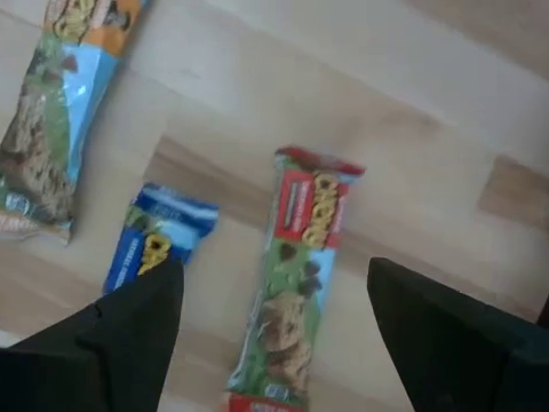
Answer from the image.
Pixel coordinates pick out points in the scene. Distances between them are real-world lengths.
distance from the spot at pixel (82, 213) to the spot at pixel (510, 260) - 21.3 cm.
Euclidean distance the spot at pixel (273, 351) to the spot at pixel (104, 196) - 10.6 cm.
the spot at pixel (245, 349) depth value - 17.2 cm.
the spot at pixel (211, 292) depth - 17.5 cm.
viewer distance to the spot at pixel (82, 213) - 16.3 cm.
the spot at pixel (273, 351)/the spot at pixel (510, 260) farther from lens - The spot at pixel (510, 260).
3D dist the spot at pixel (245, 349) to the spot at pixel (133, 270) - 6.4 cm.
